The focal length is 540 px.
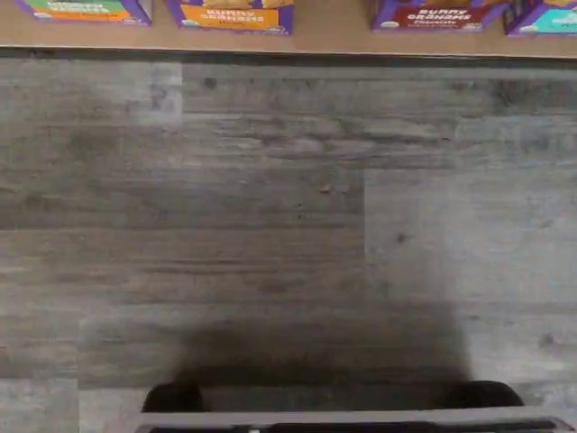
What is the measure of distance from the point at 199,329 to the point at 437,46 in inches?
19.03

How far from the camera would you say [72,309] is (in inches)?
29.11

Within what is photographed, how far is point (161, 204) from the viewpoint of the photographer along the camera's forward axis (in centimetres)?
74.2

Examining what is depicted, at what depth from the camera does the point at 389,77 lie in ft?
2.473

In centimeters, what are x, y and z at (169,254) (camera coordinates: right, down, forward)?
(-17.4, 3.9, 74.3)

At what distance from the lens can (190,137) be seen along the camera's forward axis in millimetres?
743

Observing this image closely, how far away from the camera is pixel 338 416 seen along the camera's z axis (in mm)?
480

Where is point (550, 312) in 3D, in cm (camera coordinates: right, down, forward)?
(35.4, 12.0, 76.3)

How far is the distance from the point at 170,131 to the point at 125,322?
26.7cm

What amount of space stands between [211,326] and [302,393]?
0.512 feet

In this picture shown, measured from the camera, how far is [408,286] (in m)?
0.754

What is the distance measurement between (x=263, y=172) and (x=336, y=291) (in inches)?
7.60

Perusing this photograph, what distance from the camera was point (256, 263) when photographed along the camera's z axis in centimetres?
74.7

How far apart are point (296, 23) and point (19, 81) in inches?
14.96

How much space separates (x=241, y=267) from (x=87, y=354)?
23.8cm

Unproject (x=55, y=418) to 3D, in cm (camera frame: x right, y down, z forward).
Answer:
(-32.5, 25.9, 73.9)

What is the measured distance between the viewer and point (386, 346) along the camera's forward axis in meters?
0.754

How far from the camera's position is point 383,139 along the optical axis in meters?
0.753
